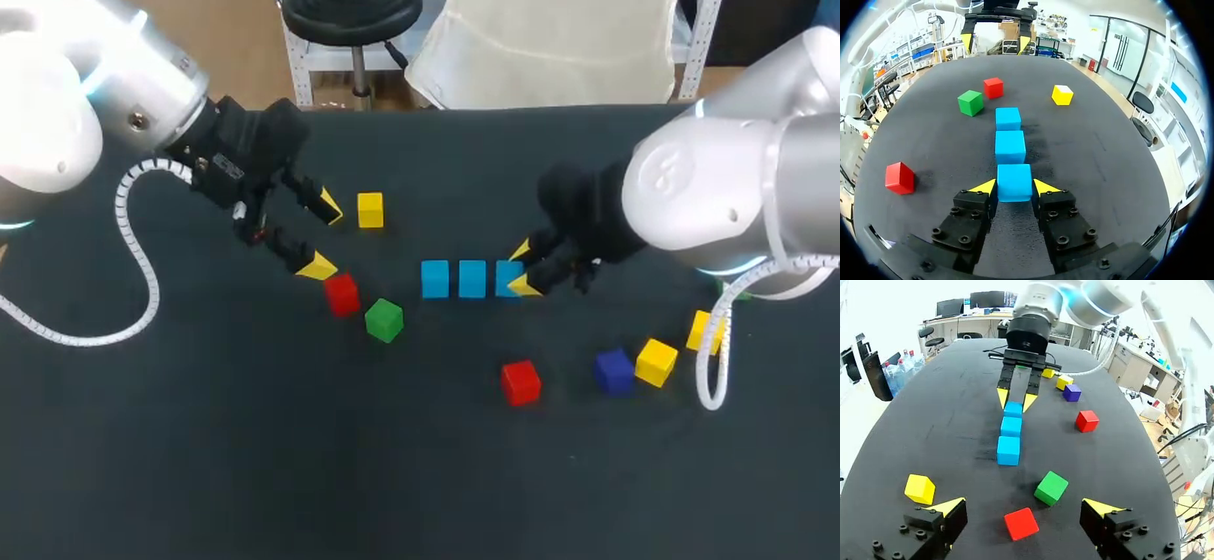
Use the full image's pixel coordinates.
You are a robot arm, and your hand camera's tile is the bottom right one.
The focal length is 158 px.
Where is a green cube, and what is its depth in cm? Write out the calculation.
Location: (1051, 487)
Edges: (1040, 482), (1062, 496)
Apparent span = √((1062 - 1040)² + (496 - 482)²) = 26 px
True span ≈ 3.2 cm
Distance from the camera = focal length · true span / apparent span = 158 · 3.2 / 26 = 19.4 cm
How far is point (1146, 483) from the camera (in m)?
0.228
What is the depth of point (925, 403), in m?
0.304
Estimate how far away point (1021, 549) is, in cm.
15.9
